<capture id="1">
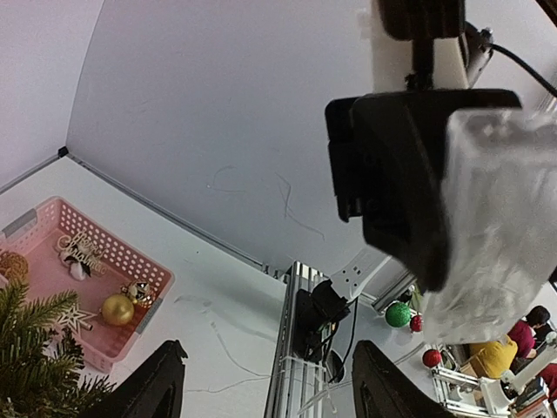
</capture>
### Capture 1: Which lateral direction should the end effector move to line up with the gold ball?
left

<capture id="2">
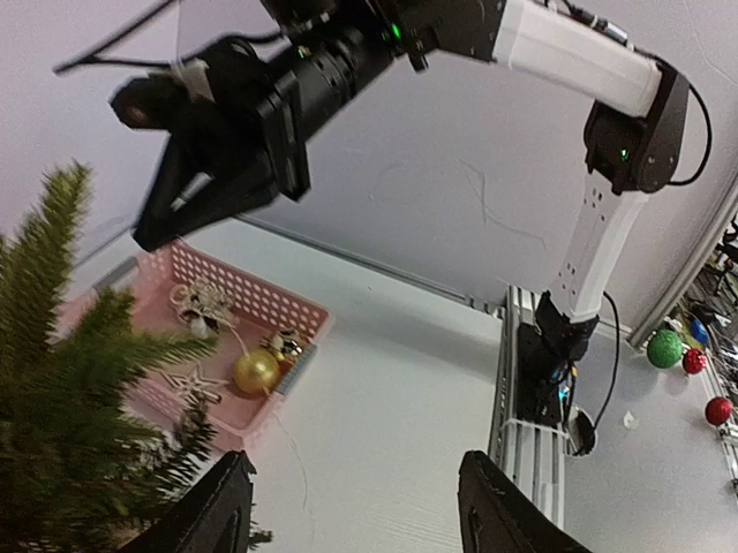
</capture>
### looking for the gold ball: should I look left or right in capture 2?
left

